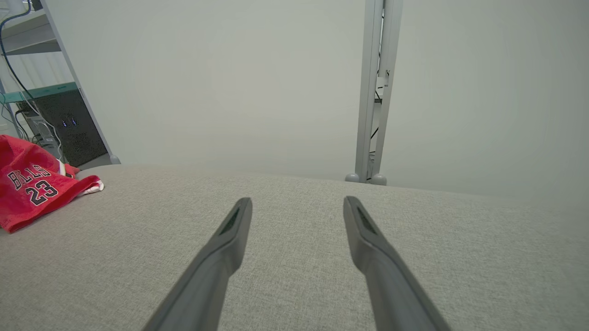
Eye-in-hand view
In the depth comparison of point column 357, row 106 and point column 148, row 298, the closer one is point column 148, row 298.
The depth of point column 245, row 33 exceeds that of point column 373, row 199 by 24.4 centimeters.
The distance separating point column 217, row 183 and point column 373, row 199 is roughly 24.6 centimeters.
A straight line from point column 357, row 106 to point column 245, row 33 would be 33.2 centimeters long.
